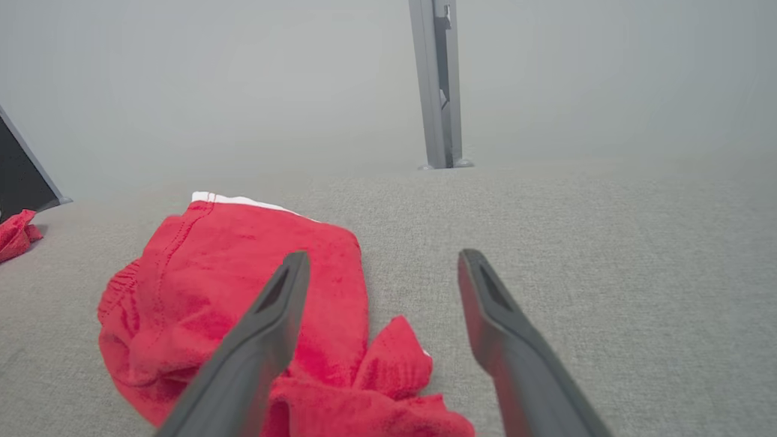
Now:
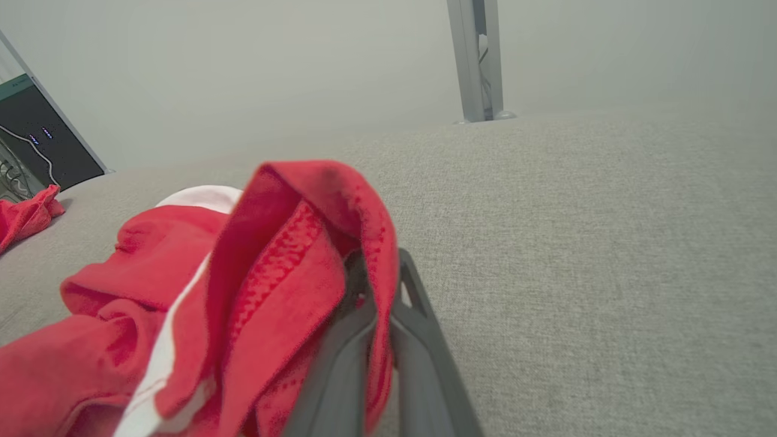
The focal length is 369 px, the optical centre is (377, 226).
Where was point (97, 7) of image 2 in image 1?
[75, 37]
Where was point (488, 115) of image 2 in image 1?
[449, 159]
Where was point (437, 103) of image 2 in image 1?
[404, 148]
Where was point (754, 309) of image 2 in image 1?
[663, 310]
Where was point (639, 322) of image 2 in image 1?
[586, 321]
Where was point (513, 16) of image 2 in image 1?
[471, 79]
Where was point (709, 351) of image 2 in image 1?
[635, 340]
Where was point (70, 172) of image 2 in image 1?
[12, 198]
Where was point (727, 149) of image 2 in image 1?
[642, 197]
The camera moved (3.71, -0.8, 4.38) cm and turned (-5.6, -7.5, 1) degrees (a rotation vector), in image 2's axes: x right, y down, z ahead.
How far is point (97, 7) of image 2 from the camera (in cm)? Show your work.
Match in image 1: (75, 37)
Lens distortion: too large to triangulate
Depth by eye ≈ 70.5 cm
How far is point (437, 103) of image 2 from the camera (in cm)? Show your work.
Match in image 1: (404, 148)
Lens distortion: small
Corrected for the turn = (404, 148) rotated by (5.6, 7.5, -1) degrees = (453, 107)
Disparity in x = 453 - 437 = 16 px
Pixels from centre = 453 - 377 = 76 px
Depth = (focal length * move right - pixels from centre * move ahead) / disparity = (369 * 3.71 - 76 * 4.38) / 16 = (1368.99 - 332.88) / 16 = 1036.11 / 16 = 64.8 cm
